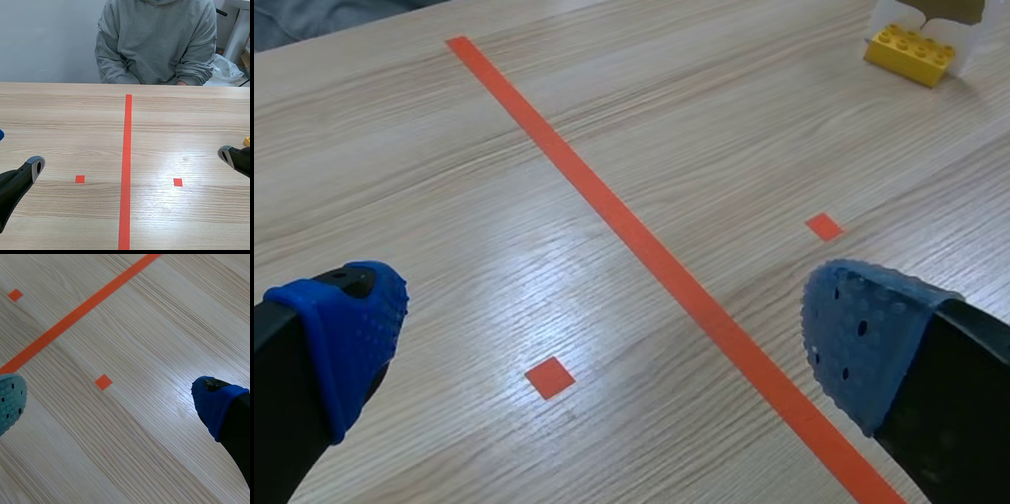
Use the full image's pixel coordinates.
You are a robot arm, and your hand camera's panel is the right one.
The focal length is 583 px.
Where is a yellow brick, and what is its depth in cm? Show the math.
Pixel: (913, 52)
Endpoints: (872, 39), (948, 70)
Span in the image = √((948 - 872)² + (70 - 39)²) = 82 px
True span ≈ 6.7 cm
Distance from the camera = focal length · true span / span in the image = 583 · 6.7 / 82 = 47.6 cm
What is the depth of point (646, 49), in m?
0.515
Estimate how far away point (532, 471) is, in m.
0.281
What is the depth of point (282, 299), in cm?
9.1
